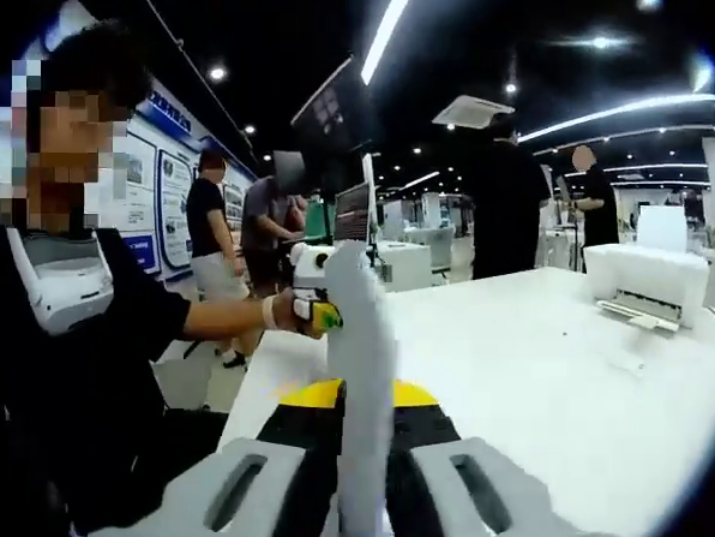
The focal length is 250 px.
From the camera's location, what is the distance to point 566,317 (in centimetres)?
43.2

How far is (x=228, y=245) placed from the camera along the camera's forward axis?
4.937 feet

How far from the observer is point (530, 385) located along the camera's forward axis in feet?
0.867

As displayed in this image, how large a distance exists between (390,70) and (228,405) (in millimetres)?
3559

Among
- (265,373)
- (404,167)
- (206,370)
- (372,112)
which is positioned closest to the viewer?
(265,373)

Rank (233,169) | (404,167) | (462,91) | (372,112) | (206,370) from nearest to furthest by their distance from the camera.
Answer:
(372,112)
(206,370)
(462,91)
(233,169)
(404,167)

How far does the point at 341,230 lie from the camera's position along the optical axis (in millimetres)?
1128

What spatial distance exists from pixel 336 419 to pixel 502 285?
0.863 m

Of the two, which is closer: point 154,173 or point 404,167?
point 154,173

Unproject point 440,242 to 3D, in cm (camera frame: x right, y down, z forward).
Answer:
(100.5, -31.7, 292.7)

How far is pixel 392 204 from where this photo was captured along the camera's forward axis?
4.179m

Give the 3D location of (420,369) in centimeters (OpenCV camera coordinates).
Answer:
(9.9, 15.8, 36.6)

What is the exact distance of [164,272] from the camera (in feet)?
5.495

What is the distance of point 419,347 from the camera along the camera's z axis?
439 mm

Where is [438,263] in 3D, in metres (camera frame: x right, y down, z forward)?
(0.993, -0.058, 2.999)

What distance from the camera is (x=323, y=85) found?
833 millimetres

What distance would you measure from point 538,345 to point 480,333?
0.414 ft

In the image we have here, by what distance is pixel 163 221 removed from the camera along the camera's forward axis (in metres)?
1.675

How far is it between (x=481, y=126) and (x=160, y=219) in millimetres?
4256

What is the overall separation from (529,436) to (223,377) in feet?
6.365

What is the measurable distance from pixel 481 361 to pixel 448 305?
30.3cm

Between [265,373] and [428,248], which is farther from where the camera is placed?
[428,248]

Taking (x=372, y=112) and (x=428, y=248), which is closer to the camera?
(x=372, y=112)
